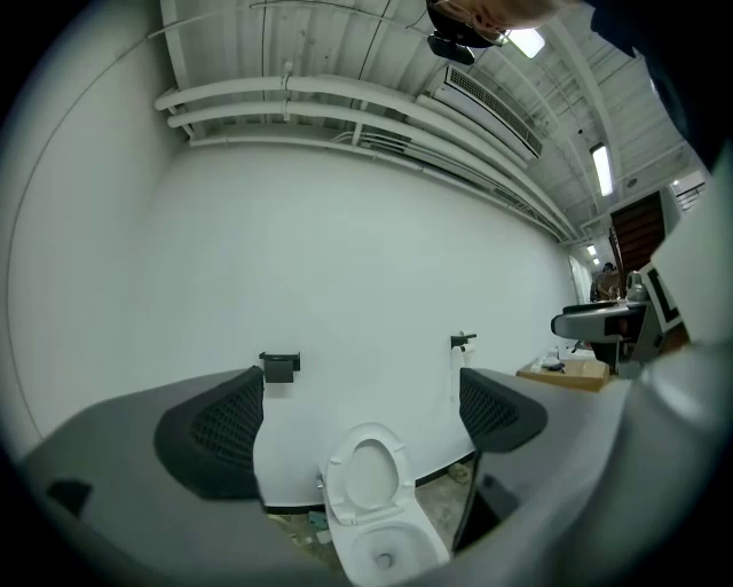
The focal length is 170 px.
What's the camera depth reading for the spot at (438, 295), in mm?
1118 mm
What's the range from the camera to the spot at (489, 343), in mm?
1192 mm
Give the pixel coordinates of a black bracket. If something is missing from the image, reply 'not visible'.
(280, 365)
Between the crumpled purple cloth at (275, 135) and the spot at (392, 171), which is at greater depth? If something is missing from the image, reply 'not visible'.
not visible
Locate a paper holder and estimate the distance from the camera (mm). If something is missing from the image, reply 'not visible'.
(463, 341), 1027 mm
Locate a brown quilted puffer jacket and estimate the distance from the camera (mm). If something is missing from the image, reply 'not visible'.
not visible
